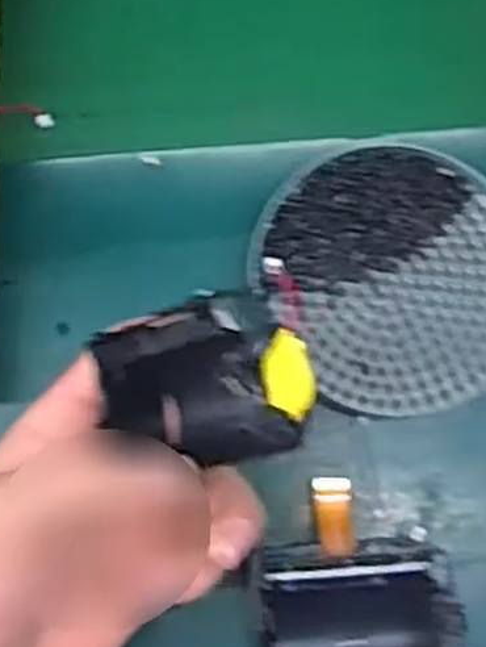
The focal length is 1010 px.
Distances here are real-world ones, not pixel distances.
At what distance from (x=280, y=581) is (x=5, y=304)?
16.1 cm

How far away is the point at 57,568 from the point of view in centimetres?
32.9

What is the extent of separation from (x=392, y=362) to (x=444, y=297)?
36 mm

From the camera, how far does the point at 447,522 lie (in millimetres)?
425

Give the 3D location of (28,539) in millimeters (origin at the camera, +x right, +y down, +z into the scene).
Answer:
(-67, 67, 318)

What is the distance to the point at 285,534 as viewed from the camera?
0.419m

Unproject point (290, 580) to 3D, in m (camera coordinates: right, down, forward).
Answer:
(0.017, 0.094, 0.385)

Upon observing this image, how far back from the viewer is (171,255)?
0.448 metres

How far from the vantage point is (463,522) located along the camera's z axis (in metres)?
0.428

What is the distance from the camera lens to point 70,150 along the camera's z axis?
1.497 feet

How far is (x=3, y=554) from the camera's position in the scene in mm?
314

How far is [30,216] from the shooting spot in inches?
17.43

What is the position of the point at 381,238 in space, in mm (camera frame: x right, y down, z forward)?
(58, -36, 433)

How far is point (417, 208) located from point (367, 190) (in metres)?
0.023

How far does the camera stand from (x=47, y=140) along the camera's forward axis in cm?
45.5
